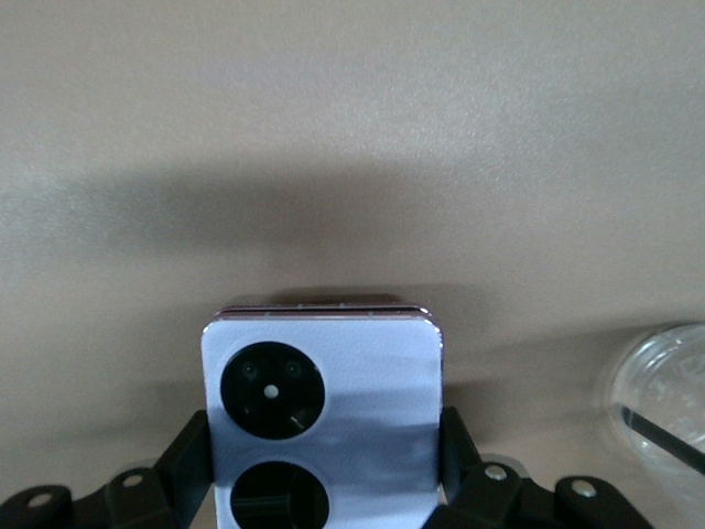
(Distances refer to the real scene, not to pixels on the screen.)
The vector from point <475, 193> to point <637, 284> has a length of 7.0cm.
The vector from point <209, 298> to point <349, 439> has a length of 7.3cm.
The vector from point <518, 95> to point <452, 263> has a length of 6.2cm.
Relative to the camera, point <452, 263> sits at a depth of 15.6cm.
